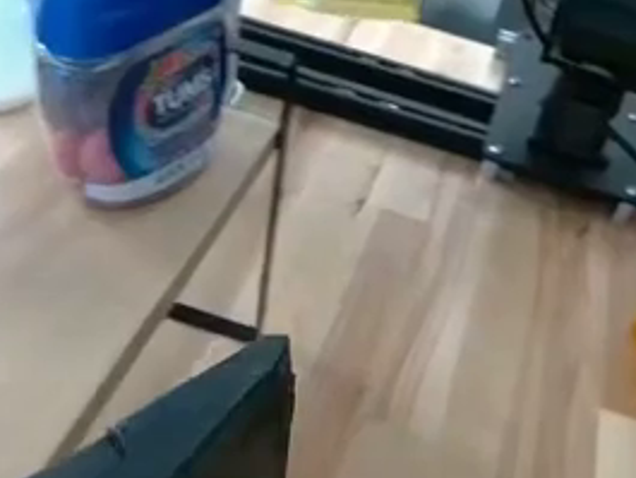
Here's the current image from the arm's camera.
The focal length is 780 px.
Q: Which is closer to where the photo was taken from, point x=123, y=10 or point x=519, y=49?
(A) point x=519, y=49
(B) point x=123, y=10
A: B
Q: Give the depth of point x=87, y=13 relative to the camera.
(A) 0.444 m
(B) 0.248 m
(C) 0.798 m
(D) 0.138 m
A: B
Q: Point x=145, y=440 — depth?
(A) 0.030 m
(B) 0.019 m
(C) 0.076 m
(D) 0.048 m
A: C
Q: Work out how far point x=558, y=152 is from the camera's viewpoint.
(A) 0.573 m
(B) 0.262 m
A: A
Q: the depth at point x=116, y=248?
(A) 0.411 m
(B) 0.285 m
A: B
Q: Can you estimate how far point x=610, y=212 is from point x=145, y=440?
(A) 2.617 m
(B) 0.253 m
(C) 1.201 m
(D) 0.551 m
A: D
